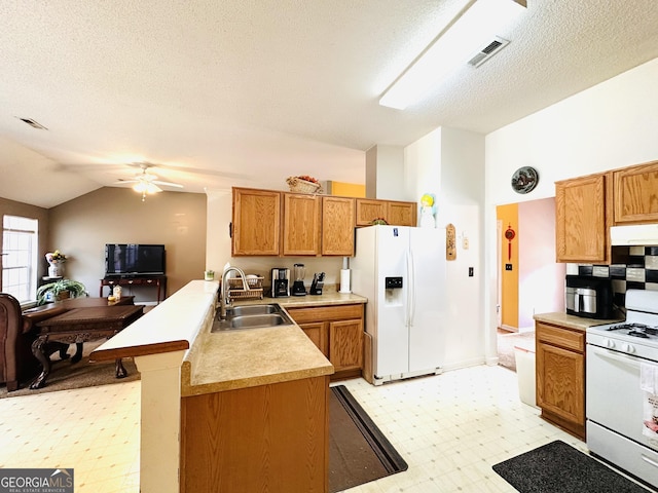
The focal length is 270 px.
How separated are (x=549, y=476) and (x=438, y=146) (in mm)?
3137

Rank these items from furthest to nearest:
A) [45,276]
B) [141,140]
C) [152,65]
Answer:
[45,276] > [141,140] > [152,65]

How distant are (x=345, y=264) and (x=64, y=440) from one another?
9.90ft

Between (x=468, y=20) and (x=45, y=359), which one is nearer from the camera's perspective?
(x=468, y=20)

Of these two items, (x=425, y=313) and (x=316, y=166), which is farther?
(x=316, y=166)

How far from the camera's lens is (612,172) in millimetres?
2070

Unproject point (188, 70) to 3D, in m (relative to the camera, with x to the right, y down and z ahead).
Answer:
(-1.16, -1.46, 2.22)

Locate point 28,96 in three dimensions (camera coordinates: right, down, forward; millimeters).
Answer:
(-2902, -1453, 2584)

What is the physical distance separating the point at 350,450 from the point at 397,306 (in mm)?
1437

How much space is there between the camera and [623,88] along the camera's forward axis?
2.23m

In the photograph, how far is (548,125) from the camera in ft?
9.12

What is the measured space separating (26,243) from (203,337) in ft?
23.1

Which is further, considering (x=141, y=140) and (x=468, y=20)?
(x=141, y=140)

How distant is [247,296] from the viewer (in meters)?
2.98

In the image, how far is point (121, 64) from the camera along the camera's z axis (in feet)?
7.00

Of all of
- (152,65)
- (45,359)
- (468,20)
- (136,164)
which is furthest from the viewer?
(136,164)

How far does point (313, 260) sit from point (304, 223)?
1.96ft

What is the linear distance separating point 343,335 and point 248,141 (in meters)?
2.87

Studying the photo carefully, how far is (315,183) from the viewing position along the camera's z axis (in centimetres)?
329

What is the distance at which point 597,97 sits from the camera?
2.40m

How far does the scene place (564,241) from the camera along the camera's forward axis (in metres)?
2.36

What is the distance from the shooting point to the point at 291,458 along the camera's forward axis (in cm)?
124

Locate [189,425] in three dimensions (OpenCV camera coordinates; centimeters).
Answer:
(-57, 74, 110)
